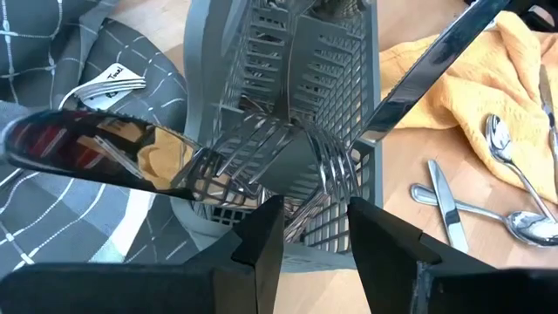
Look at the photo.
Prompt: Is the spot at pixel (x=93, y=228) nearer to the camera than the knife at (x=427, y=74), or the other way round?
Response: Closer: the knife at (x=427, y=74)

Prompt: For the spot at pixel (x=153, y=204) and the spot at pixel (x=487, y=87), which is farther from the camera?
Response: the spot at pixel (x=487, y=87)

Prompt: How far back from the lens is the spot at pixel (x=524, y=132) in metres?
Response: It's roughly 0.358 metres from the lens.

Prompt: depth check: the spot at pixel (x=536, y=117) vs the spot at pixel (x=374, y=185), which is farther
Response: The spot at pixel (x=536, y=117), by depth.

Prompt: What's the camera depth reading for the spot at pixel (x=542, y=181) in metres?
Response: Approximately 0.355 metres.

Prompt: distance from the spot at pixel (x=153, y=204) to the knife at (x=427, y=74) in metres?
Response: About 0.179 metres, straight-line.

